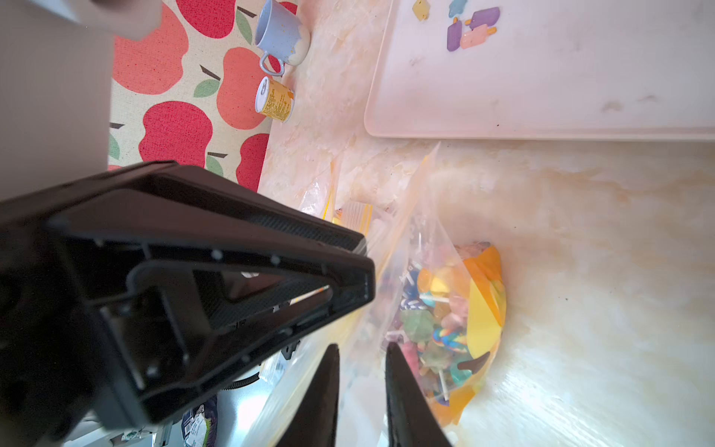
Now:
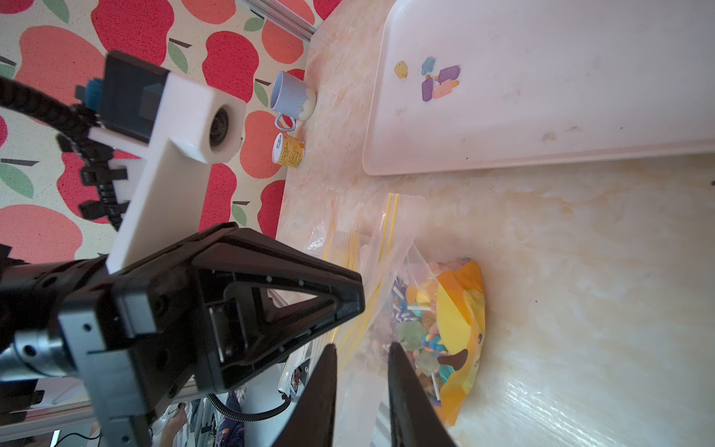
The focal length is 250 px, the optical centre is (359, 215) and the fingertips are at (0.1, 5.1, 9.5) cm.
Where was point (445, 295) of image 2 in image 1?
[476, 289]
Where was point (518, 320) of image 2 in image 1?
[541, 317]
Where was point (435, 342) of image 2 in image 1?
[450, 339]
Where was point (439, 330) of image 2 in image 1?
[462, 330]
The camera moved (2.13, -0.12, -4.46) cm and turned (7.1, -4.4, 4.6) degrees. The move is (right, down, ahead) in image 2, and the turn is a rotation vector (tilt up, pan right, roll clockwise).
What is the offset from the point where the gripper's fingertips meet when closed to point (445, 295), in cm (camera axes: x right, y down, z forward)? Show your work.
In image 1: (476, 289)
Lens distortion: small
Corrected for the turn = (476, 289) rotated by (-7.1, 4.4, -4.6) degrees = (514, 317)
Shift in x = 514 - 445 = 69 px
Pixels from centre = 514 - 359 = 155 px
Depth = (focal length · move right - pixels from centre · move ahead) / shift = (250 · 2.13 - 155 · (-4.46)) / 69 = (532.5 - (-691.3)) / 69 = 1223.8 / 69 = 17.7 cm
Right of the camera ≈ 6.1 cm
Down from the camera ≈ 5.2 cm
From the fingertips = (right, down, depth) - fingertips = (6.1, 5.2, 17.7) - (0.1, 5.1, 9.5) = (6.0, 0.1, 8.2) cm
Between the fingers? no
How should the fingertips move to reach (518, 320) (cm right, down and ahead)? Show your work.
In image 1: (541, 317)
Lens distortion: small
Corrected for the turn = (541, 317) rotated by (-7.1, 4.4, -4.6) degrees = (595, 345)
Shift in x = 595 - 518 = 77 px
Pixels from centre = 595 - 359 = 236 px
Depth = (focal length · move right - pixels from centre · move ahead) / shift = (250 · 2.13 - 236 · (-4.46)) / 77 = (532.5 - (-1052.56)) / 77 = 1585.06 / 77 = 20.6 cm
Right of the camera ≈ 13.2 cm
Down from the camera ≈ 8.0 cm
From the fingertips = (right, down, depth) - fingertips = (13.2, 8.0, 20.6) - (0.1, 5.1, 9.5) = (13.1, 2.9, 11.1) cm
Between the fingers? no
